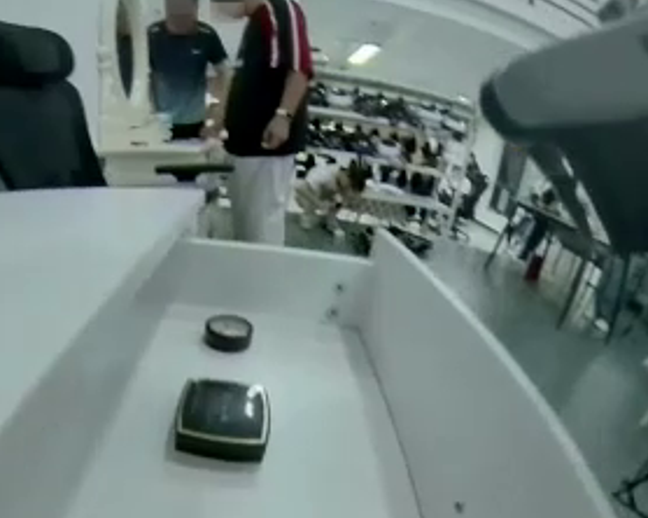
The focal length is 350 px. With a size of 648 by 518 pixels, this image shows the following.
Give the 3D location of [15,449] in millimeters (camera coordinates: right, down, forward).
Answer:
(-76, 45, 56)

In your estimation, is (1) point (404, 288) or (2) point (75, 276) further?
(1) point (404, 288)

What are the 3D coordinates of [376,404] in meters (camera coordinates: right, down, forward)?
(0.053, 0.124, 0.311)

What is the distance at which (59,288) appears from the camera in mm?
126

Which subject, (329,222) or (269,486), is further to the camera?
(329,222)

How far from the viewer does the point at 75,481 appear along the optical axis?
144 millimetres

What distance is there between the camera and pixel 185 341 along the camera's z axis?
1.069 ft

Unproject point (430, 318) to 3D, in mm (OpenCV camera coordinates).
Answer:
(81, 42, 283)

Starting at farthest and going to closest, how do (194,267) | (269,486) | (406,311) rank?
(194,267)
(406,311)
(269,486)

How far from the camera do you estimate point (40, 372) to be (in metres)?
0.075

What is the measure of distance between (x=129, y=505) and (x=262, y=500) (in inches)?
3.32

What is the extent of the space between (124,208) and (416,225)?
4.556m

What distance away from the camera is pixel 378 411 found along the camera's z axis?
0.301m

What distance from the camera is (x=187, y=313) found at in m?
0.380

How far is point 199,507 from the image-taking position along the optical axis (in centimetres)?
16.2

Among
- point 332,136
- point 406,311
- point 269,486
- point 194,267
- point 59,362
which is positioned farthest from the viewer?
point 332,136

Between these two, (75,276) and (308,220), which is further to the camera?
(308,220)

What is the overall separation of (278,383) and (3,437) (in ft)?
0.852

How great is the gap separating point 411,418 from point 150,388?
0.692 feet

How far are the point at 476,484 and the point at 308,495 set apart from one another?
10.1 centimetres

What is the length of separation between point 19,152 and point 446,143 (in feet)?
15.175

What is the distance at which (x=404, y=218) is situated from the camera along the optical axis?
453.7 cm

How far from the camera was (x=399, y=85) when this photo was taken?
453.3 cm
